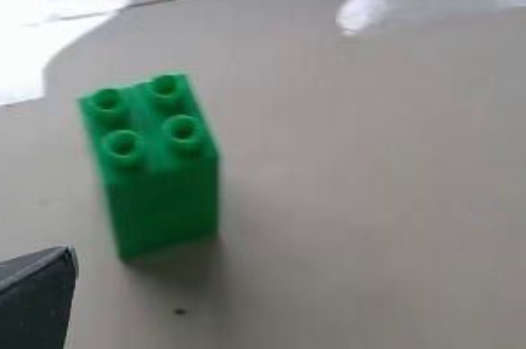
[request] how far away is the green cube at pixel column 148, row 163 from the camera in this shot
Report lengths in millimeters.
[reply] 154 mm
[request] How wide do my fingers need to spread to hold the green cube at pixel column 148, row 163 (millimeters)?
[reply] 26 mm
